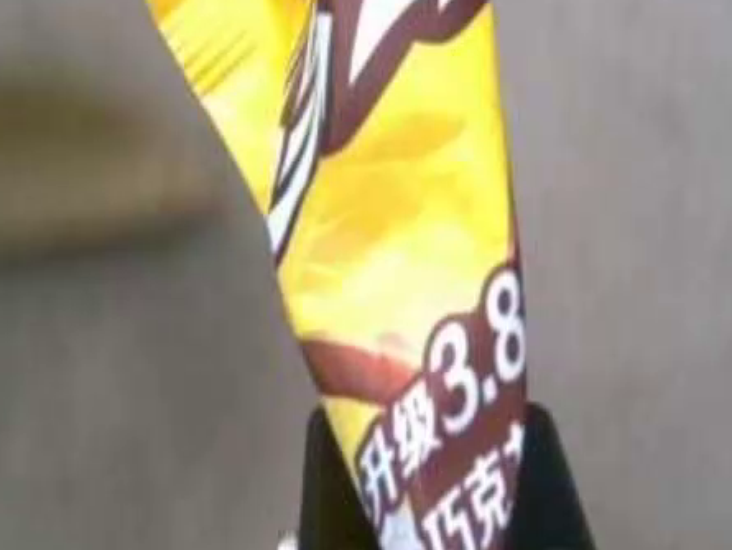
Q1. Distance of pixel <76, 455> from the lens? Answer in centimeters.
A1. Somewhere near 31.9 centimeters.

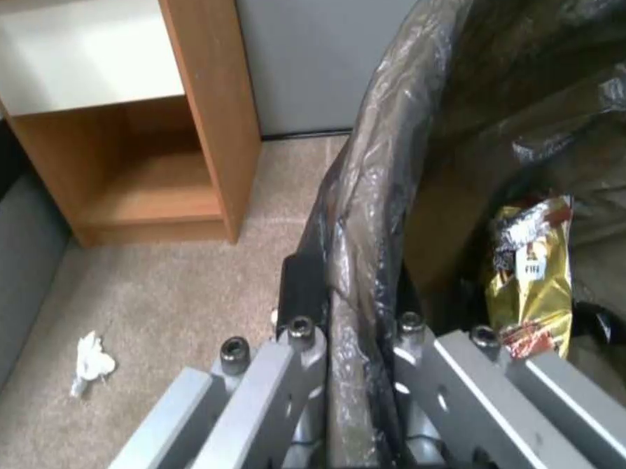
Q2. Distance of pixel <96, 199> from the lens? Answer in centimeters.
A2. Somewhere near 84.7 centimeters.

